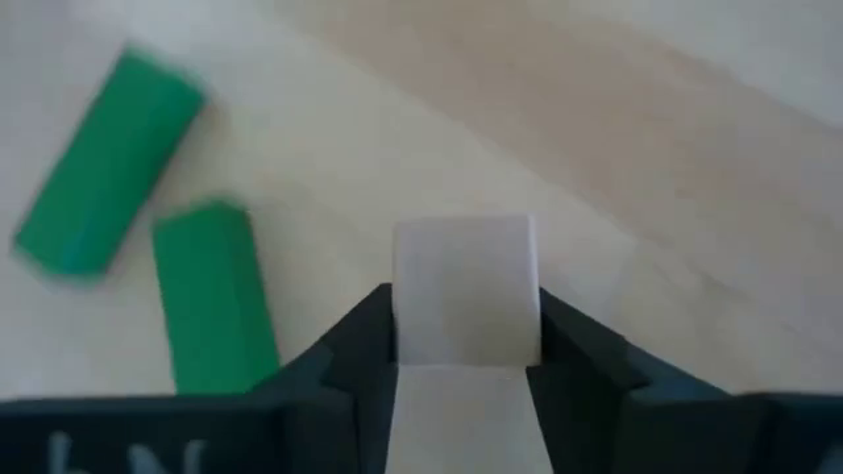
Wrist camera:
What's the span of the green bar near 145,107 along its longest direction?
Answer:
0.068m.
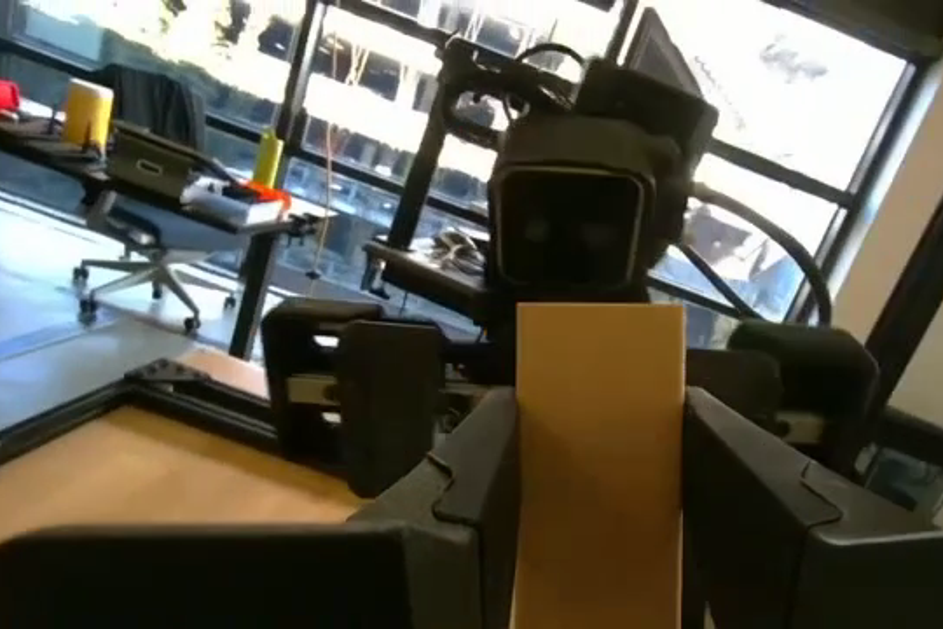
What's the span of the yellow block near 86,96 along its longest direction?
Answer:
0.208m.
